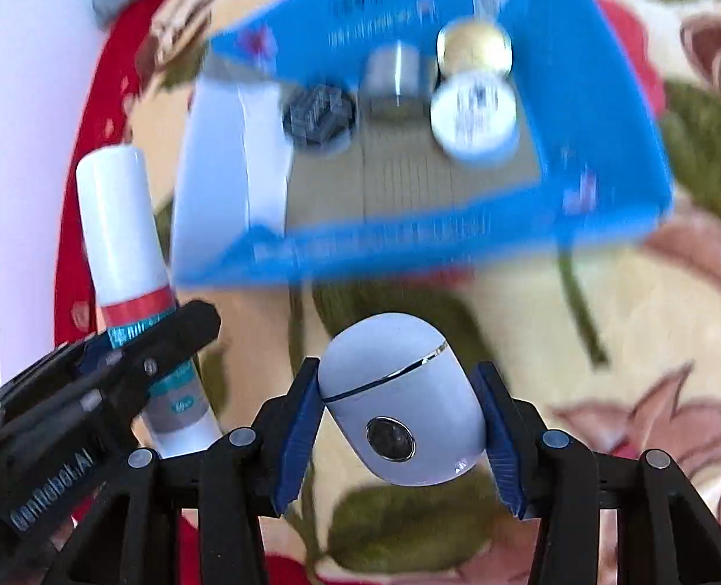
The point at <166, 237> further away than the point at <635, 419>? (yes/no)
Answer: yes
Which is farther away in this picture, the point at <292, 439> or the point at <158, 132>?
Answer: the point at <158, 132>
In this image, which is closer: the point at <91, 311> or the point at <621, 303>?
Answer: the point at <621, 303>
